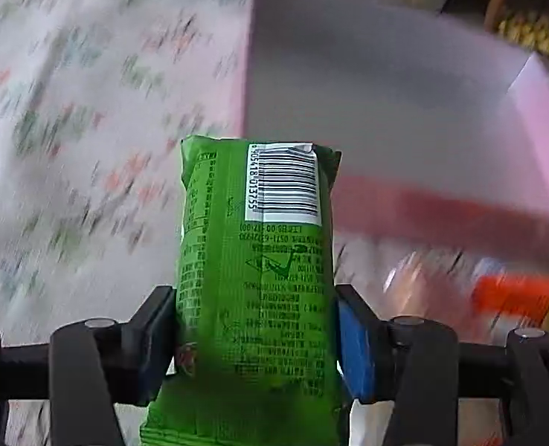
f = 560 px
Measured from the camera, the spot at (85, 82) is 317 millimeters away.
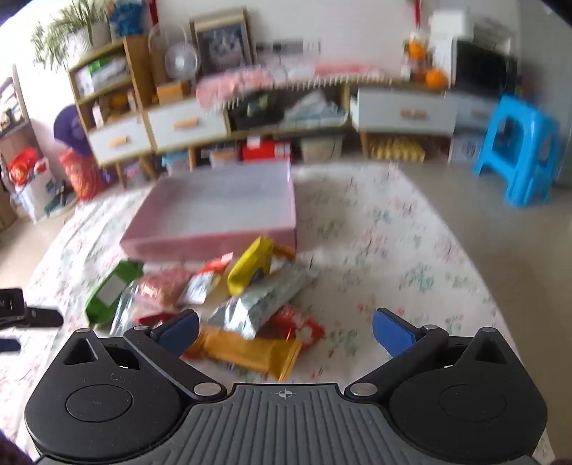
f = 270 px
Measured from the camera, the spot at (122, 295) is 257 millimeters away.
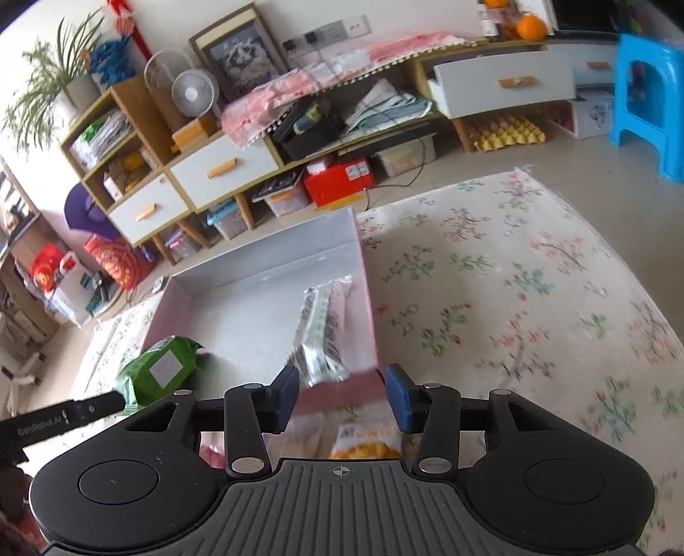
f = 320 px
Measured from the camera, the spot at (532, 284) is 224 millimeters away.
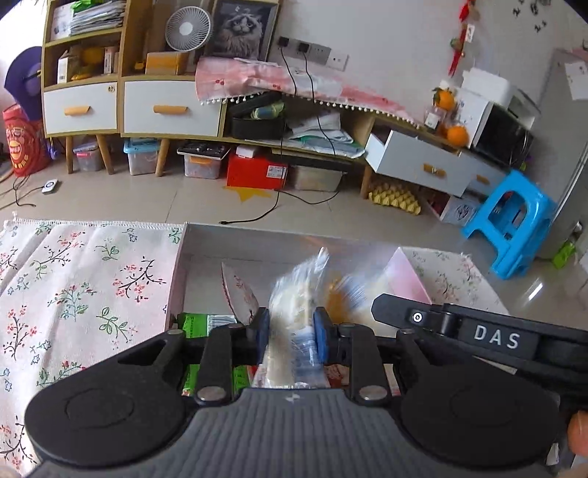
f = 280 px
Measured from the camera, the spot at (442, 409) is 48 millimeters away.
